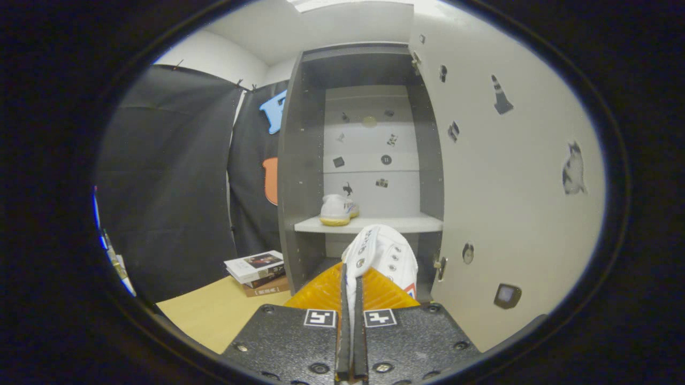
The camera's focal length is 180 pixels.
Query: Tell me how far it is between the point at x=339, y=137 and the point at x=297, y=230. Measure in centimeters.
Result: 42.2 centimeters
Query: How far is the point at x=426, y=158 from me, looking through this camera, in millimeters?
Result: 466 millimeters
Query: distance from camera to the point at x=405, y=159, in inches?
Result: 22.6 inches
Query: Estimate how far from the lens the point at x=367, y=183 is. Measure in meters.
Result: 0.601 meters
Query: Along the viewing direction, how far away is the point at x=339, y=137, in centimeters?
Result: 61.6 centimeters
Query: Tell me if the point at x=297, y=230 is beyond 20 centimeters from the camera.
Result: yes
